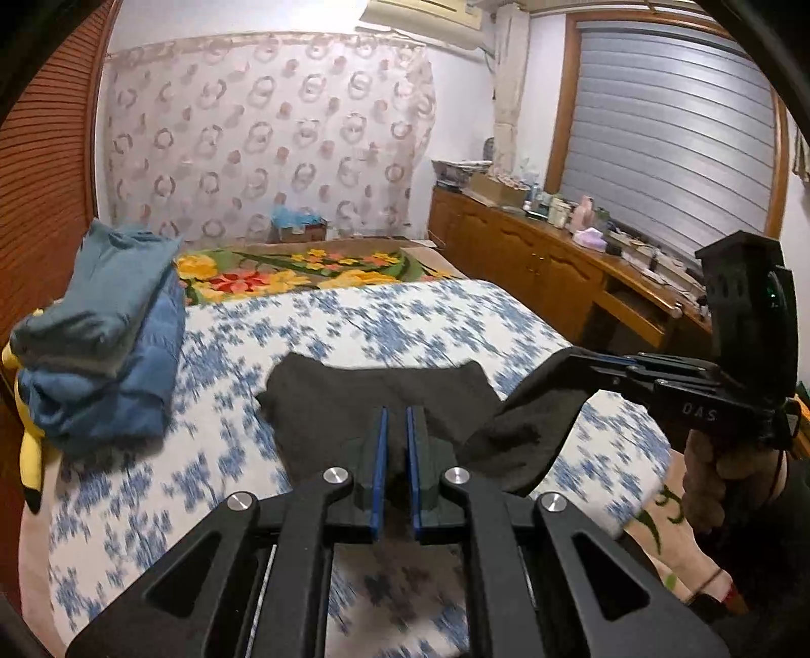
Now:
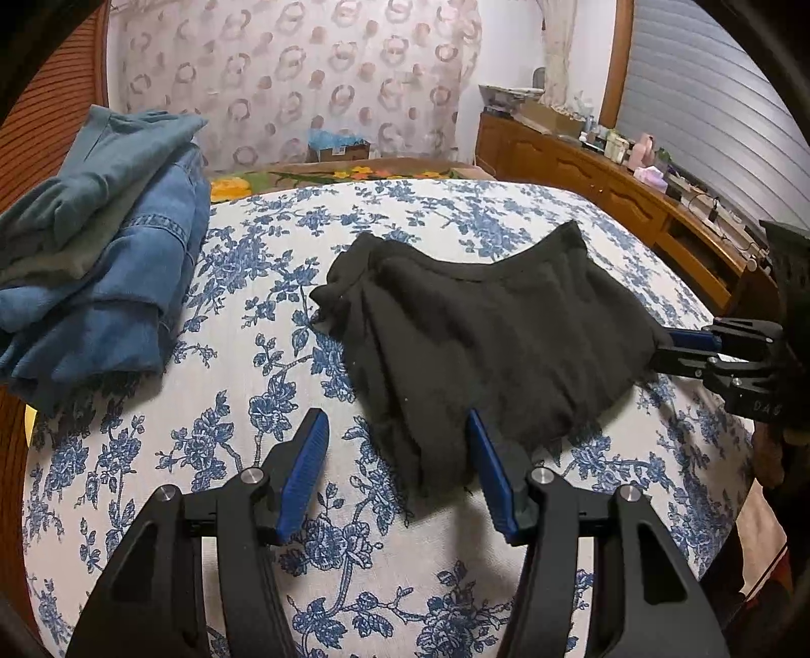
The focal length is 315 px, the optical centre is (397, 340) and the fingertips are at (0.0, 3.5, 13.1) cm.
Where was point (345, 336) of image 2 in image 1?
[273, 422]
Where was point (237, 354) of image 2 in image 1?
[210, 429]
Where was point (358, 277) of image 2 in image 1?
[283, 383]
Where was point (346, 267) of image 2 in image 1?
[277, 375]
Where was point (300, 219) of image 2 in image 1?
[250, 330]
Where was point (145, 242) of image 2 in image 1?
[150, 357]
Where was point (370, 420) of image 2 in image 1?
[287, 472]
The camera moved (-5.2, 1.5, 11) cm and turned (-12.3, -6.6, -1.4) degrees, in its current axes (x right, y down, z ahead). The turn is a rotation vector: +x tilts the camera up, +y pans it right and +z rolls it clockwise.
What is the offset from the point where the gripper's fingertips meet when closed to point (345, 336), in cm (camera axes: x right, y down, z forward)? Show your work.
Match in image 1: (273, 422)
Lens distortion: too large to triangulate
Depth by eye: about 16.4 cm
Right of the camera = (x - centre x) * depth / focal length = (345 - 397) * 16.4 / 315 = -2.7 cm
Down from the camera = (y - centre y) * depth / focal length = (336 - 340) * 16.4 / 315 = -0.2 cm
From the fingertips = (right, down, depth) - fingertips = (-2.7, -0.2, 16.4) - (0.0, 3.5, 13.1) = (-2.7, -3.7, 3.3) cm
If I closed now, would that point be between the fingertips? no
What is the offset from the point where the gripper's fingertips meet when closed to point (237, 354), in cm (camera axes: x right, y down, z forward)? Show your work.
Match in image 1: (210, 429)
Lens distortion: too large to triangulate
Depth by eye: about 16.3 cm
Right of the camera: about -9.1 cm
Down from the camera: about 0.8 cm
From the fingertips = (right, down, depth) - fingertips = (-9.1, 0.8, 16.3) - (0.0, 3.5, 13.1) = (-9.1, -2.7, 3.2) cm
If I closed now, would that point be between the fingertips? no
